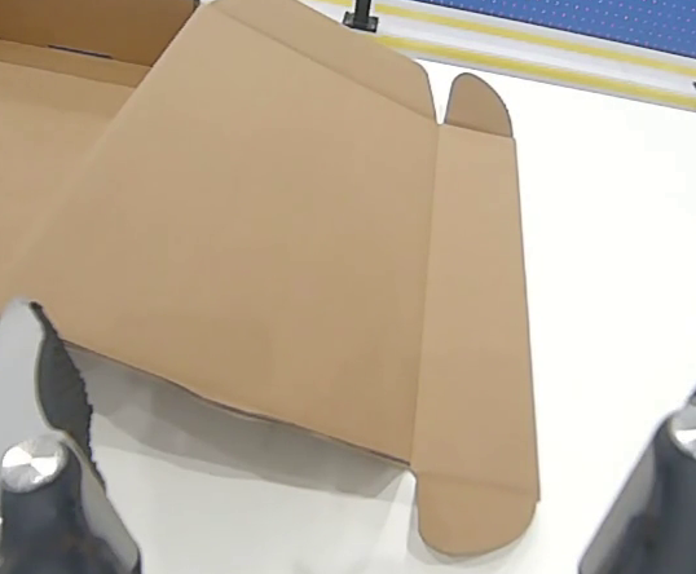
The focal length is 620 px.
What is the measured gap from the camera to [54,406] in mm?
98

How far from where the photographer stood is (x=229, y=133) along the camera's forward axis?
0.382 m

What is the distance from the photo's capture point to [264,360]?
0.975 feet

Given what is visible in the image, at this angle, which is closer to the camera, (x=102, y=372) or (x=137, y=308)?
(x=137, y=308)

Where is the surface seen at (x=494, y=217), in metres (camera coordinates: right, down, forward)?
(0.105, -0.049, 0.435)

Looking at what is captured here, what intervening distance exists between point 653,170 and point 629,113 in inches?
3.40

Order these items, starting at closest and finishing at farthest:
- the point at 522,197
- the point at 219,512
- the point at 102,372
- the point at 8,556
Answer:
1. the point at 8,556
2. the point at 219,512
3. the point at 102,372
4. the point at 522,197

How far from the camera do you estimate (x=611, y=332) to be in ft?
1.256

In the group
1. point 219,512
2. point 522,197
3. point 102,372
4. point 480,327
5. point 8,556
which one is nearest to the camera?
point 8,556

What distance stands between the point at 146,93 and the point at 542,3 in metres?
2.364

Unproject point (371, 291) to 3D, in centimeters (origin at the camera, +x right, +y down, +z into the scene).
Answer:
(1.4, 0.2, 35.7)

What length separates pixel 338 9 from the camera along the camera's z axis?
243.0 cm

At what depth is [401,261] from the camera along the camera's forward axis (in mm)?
382

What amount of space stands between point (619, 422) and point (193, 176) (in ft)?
0.900

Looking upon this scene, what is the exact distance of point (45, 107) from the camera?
17.88 inches

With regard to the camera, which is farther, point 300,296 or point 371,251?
point 371,251

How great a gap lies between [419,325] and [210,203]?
13.6 centimetres

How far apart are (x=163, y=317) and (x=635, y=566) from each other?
247 millimetres

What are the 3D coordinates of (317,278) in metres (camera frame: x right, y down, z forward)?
(-0.016, -0.005, 0.343)

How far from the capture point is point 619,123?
55.1cm

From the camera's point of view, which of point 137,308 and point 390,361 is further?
point 390,361

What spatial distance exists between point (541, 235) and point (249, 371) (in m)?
0.245

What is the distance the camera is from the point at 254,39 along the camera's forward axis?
45.6cm
